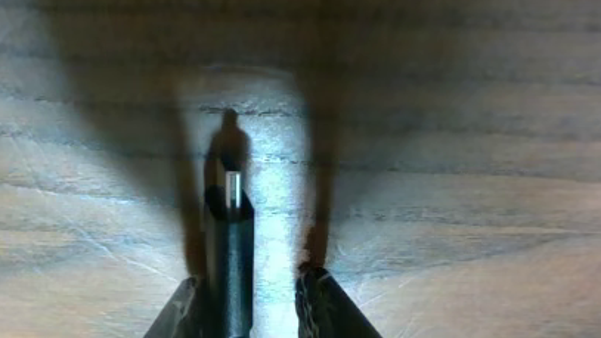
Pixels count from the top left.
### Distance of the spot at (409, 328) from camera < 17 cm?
yes

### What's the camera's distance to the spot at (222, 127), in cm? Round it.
7

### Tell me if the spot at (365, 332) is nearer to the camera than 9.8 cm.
yes

